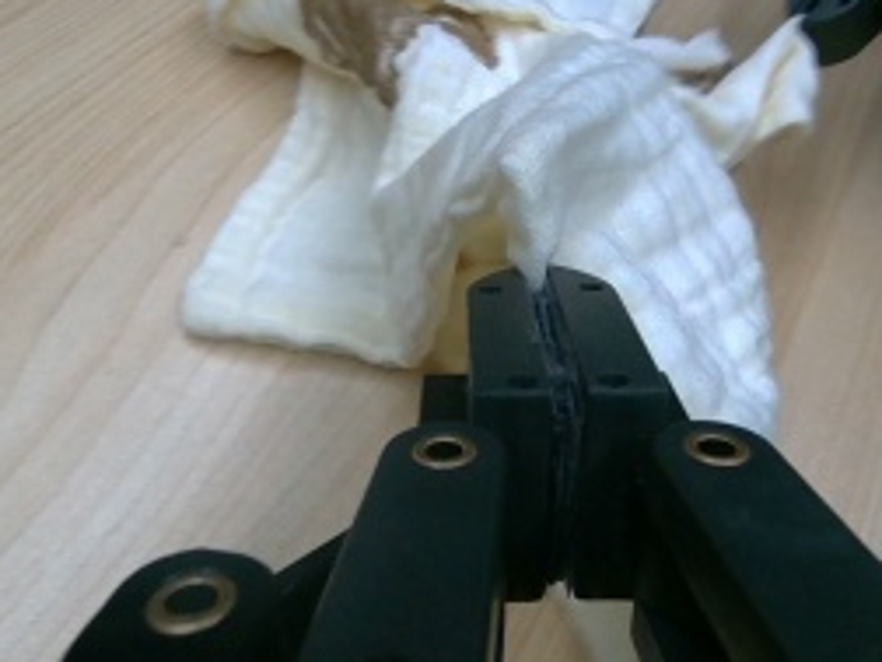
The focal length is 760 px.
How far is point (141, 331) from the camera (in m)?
0.181
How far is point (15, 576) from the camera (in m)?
0.148
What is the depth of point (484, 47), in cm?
19.3
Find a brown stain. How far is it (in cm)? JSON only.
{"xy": [362, 22], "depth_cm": 20.2}
